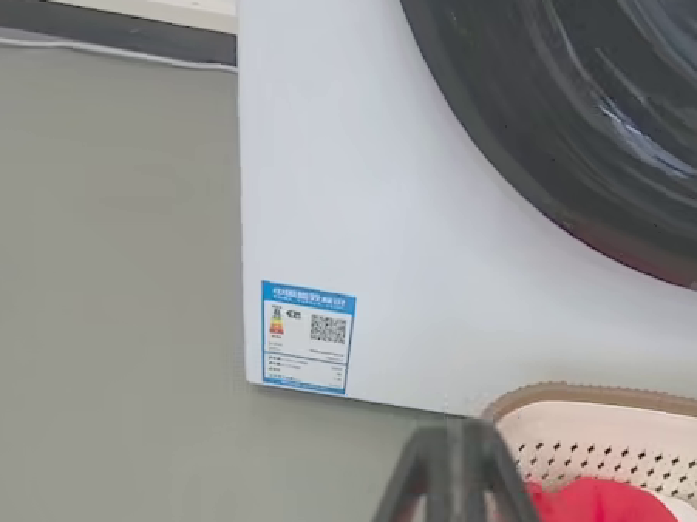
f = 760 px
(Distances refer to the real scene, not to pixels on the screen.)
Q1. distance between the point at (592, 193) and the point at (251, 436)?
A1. It comes to 327 millimeters.

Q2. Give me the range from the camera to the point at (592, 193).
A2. I'd estimate 417 millimeters.

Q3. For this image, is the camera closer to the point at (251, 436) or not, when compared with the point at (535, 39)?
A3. No

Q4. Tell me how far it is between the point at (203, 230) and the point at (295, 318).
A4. I'd say 235 millimeters.

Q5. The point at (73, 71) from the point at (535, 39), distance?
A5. Estimated: 707 millimeters.

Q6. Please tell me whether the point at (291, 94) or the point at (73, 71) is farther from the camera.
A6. The point at (73, 71) is more distant.

